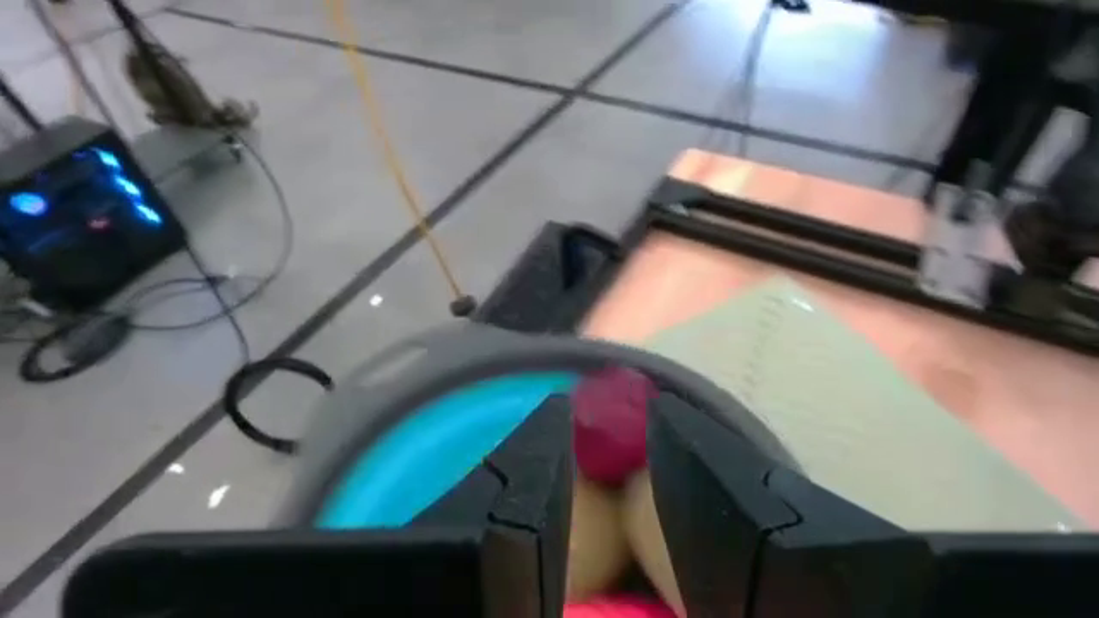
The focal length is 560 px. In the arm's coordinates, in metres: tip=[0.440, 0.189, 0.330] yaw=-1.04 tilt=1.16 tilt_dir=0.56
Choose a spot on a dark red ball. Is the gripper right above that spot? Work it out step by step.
Dark red ball: pixel (613, 421)
Going straight down, the gripper lands: below the image
Error right in the image ≈ 0.006 m
Error up in the image ≈ 0.058 m
Image right, in the arm's axes = (cos(yaw), sin(yaw)) = (cos(-1.04), sin(-1.04)) = (0.506, -0.862)
Image up, in the arm's axes = (-sin(yaw), cos(yaw)) = (0.862, 0.506)
Move = error right × image right + error up × image up = 0.006 × (0.506, -0.862) + 0.058 × (0.862, 0.506) = (0.053, 0.024) m
Goal = tip + move = (0.440, 0.189) + (0.053, 0.024) = (0.493, 0.213) m
Distance to move = √(0.053² + 0.024²) = 0.058 m
Lined up (within 0.02 m)? 0.058 ≥ 0.02, so no
